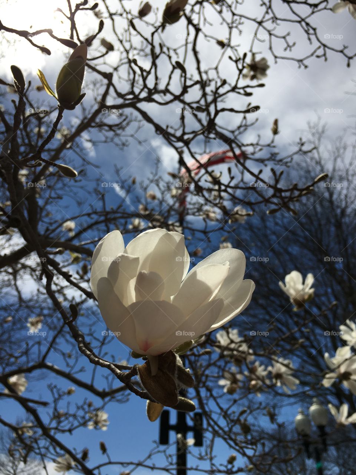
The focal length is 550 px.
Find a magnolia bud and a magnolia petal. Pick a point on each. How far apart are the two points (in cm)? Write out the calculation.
Magnolia bud: at (71, 77), depth ≈ 44.7 cm
Magnolia petal: at (191, 326), depth ≈ 37.3 cm
Difference across the image ≈ 21.4 cm
Depth difference = 44.7 − 37.3 = 7.4 cm
Total distance = √(difference across the image² + depth difference²) = √(21.4² + 7.4²) = 22.6 cm
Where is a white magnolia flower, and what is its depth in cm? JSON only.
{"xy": [165, 290], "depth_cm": 38.8}
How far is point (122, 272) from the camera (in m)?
0.38
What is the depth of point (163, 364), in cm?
37.9
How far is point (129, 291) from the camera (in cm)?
38.7
